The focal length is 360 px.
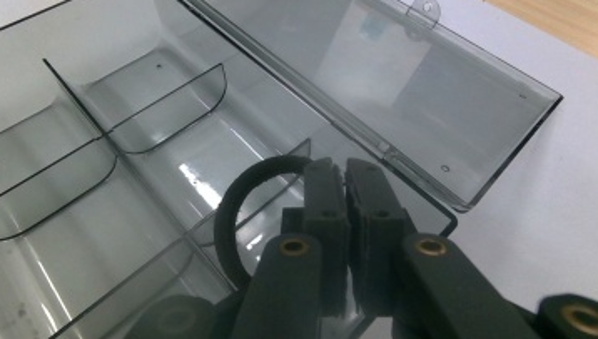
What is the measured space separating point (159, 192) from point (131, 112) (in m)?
0.052

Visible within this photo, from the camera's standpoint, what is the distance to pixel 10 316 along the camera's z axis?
0.444 ft

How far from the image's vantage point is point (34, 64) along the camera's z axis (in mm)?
168

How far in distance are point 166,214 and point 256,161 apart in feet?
0.147

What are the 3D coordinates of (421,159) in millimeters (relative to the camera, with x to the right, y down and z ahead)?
(58, -5, 169)

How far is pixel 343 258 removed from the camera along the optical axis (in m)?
0.075

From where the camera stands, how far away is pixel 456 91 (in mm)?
190

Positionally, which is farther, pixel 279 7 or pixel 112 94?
pixel 279 7

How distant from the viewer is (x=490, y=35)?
21.3 cm

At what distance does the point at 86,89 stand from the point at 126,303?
117 mm

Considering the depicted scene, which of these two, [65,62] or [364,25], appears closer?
[65,62]

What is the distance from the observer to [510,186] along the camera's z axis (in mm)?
162

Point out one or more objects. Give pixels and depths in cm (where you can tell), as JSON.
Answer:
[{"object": "lid", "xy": [388, 67], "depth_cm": 19.9}, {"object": "ring", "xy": [239, 194]}]

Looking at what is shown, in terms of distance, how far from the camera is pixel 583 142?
0.571ft

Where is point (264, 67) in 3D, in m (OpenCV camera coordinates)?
(-0.014, -0.041, 0.145)

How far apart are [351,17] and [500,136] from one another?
0.365 ft

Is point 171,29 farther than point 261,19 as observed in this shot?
No

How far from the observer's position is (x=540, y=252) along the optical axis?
5.77 inches
